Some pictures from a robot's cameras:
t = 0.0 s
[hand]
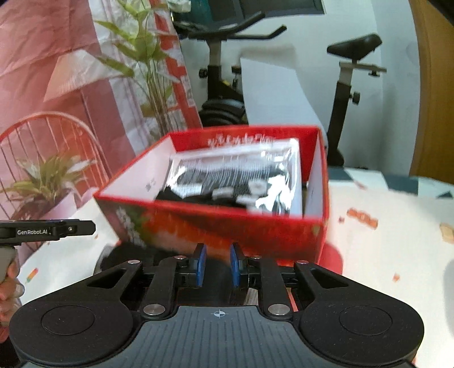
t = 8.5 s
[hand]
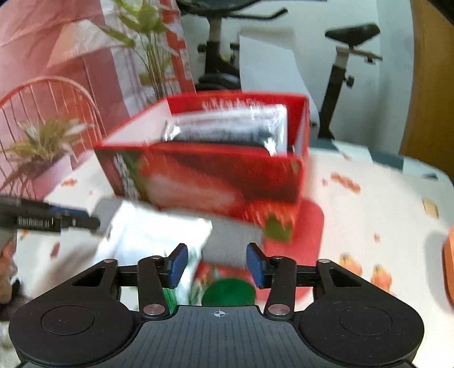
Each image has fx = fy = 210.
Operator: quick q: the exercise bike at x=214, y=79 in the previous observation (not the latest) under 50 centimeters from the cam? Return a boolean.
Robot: false
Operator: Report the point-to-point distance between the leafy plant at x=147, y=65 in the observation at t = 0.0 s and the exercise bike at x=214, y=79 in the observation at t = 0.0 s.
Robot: Best guess: 36.1 centimeters.
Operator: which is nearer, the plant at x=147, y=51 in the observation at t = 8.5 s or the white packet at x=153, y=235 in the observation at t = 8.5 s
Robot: The white packet is the nearer one.
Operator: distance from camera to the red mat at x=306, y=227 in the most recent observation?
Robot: 27.6 centimeters from the camera.
